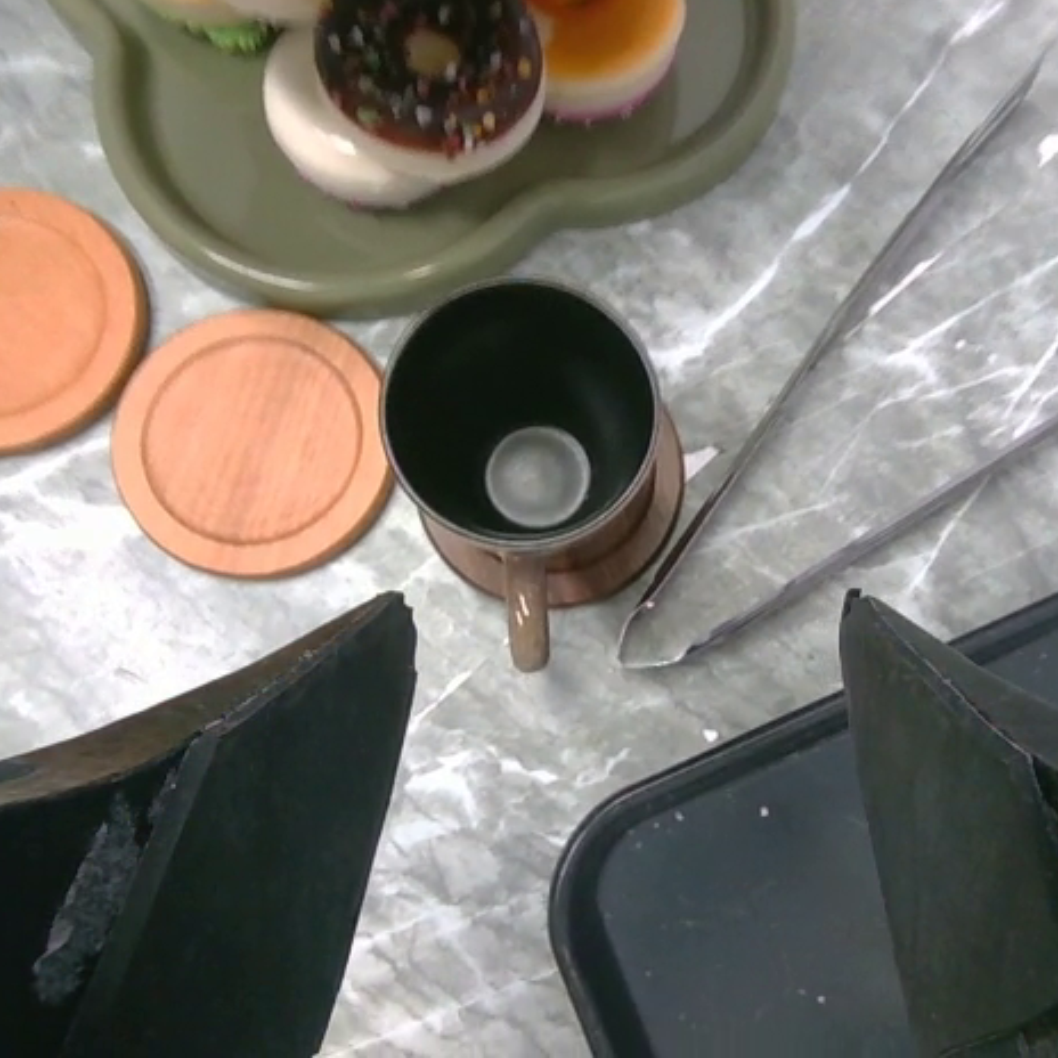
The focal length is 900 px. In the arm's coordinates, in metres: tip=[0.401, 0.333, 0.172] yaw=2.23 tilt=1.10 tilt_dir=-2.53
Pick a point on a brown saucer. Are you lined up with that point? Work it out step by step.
Brown saucer: at (254, 470)
Spot straight below the gripper: (602, 662)
Offset right in the picture ≈ -0.114 m
Offset up in the picture ≈ 0.060 m
Picture right, in the arm's axes = (cos(yaw), sin(yaw)) = (cos(2.23), sin(2.23)) = (-0.612, 0.790)
Picture up, in the arm's axes = (-sin(yaw), cos(yaw)) = (-0.790, -0.612)
Move = offset right * picture right + offset up * picture up = -0.114 * (-0.612, 0.790) + 0.060 * (-0.790, -0.612) = (0.022, -0.127) m
Target = tip + move = (0.401, 0.333) + (0.022, -0.127) = (0.423, 0.206) m
Distance to move = sqrt(0.022^2 + (-0.127)^2) = 0.129 m
Lined up (within 0.02 m)? 0.129 >= 0.02, so no
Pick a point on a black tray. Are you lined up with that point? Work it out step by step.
Black tray: at (719, 926)
Spot straight below the gripper: (602, 662)
Offset right in the picture ≈ 0.039 m
Offset up in the picture ≈ -0.083 m
Picture right, in the arm's axes = (cos(yaw), sin(yaw)) = (cos(2.23), sin(2.23)) = (-0.612, 0.790)
Picture up, in the arm's axes = (-sin(yaw), cos(yaw)) = (-0.790, -0.612)
Move = offset right * picture right + offset up * picture up = 0.039 * (-0.612, 0.790) + (-0.083) * (-0.790, -0.612) = (0.042, 0.082) m
Target = tip + move = (0.401, 0.333) + (0.042, 0.082) = (0.443, 0.415) m
Distance to move = sqrt(0.042^2 + 0.082^2) = 0.092 m
Lined up (within 0.02 m)? 0.092 >= 0.02, so no
